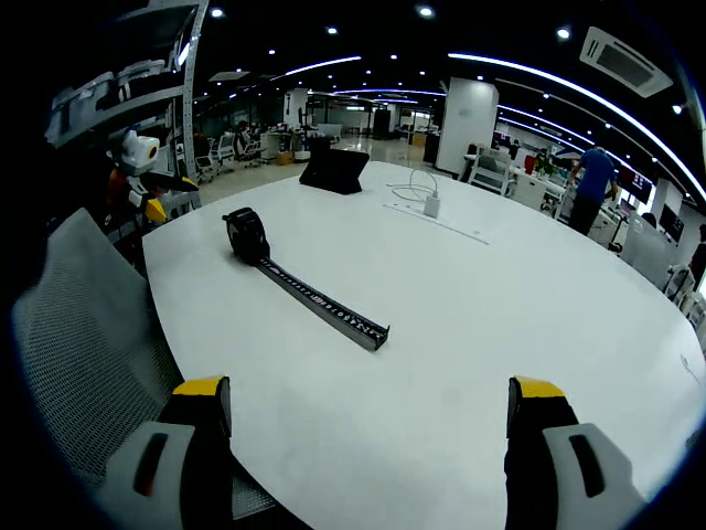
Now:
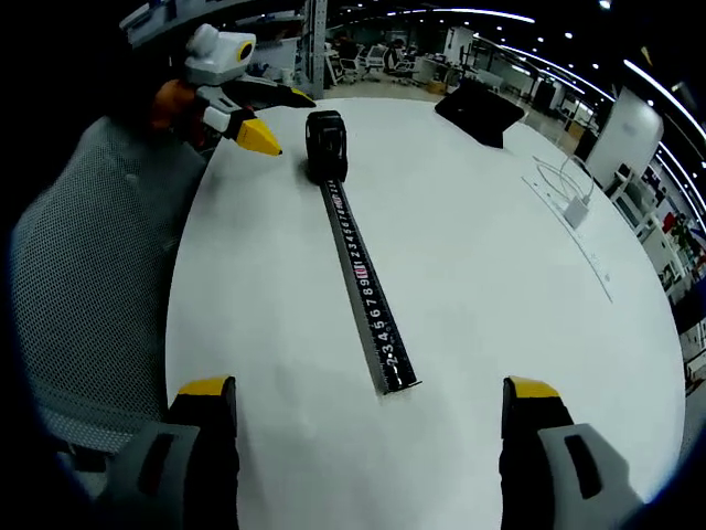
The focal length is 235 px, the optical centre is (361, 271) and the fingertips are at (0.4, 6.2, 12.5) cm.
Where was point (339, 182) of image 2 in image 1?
[268, 258]
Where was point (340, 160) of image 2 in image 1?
[262, 243]
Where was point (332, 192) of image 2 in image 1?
[268, 266]
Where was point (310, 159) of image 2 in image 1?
[236, 250]
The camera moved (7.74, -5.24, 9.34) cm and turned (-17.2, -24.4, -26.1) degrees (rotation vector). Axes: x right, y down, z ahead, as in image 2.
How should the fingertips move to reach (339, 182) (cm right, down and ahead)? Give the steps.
Same point in image 1: (268, 258)
Lens distortion: too large to triangulate
Depth ~ 27.2 cm
Right of the camera ~ -2.7 cm
Down from the camera ~ -10.9 cm
Offset = (right, down, depth) - fingertips = (-2.7, -10.9, 27.2) - (0.4, 6.2, 12.5) = (-3.1, -17.1, 14.7) cm
Between the fingers? no
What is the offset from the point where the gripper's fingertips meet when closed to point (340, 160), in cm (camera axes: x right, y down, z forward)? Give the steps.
Same point in image 1: (262, 243)
Lens distortion: too large to triangulate
Depth ~ 26.0 cm
Right of the camera ~ -2.5 cm
Down from the camera ~ -13.4 cm
Offset = (right, down, depth) - fingertips = (-2.5, -13.4, 26.0) - (0.4, 6.2, 12.5) = (-2.9, -19.6, 13.5) cm
Between the fingers? no
